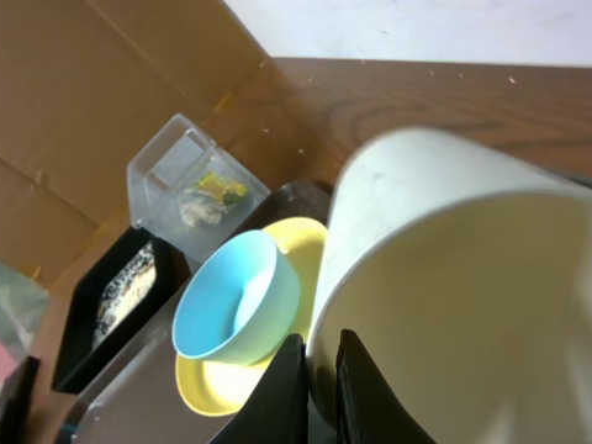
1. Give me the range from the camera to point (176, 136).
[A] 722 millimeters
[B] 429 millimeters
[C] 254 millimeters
[A] 722 millimeters
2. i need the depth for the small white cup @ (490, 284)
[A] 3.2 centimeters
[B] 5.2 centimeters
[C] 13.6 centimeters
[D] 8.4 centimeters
[C] 13.6 centimeters
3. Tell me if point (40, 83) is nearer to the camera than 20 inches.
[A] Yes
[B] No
[B] No
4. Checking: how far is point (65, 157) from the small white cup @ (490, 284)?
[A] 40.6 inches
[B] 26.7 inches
[A] 40.6 inches
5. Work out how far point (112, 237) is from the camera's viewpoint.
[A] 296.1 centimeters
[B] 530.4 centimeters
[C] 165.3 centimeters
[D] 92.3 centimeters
[D] 92.3 centimeters
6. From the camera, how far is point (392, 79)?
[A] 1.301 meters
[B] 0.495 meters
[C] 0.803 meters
[B] 0.495 meters
